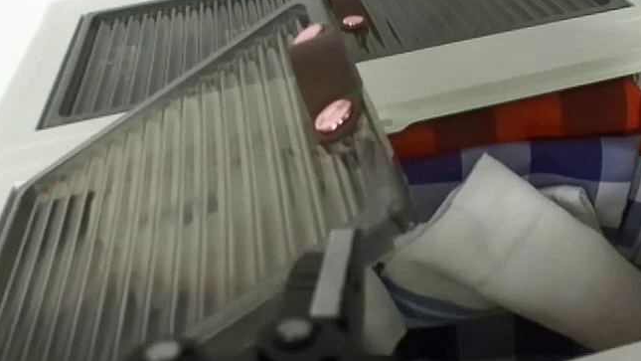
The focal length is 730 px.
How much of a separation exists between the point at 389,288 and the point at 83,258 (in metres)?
0.171

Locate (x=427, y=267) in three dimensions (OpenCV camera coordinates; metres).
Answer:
(0.062, 0.050, 0.415)

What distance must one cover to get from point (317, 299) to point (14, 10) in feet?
2.032

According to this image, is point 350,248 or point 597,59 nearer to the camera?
point 350,248

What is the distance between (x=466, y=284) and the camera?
1.342 feet

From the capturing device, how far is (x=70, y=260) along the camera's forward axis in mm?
359

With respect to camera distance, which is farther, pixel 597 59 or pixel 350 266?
pixel 597 59

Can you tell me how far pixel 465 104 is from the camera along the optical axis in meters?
0.419

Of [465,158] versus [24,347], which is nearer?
[24,347]

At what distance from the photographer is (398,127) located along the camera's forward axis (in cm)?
41.8

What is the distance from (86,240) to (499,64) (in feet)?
0.825

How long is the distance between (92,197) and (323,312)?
0.290m

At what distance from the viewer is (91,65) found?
537mm

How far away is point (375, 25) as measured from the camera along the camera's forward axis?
0.512m

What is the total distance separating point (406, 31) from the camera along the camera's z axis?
495 mm

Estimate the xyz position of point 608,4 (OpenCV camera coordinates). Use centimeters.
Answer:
(19.6, -12.0, 47.5)

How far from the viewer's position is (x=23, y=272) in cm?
35.4

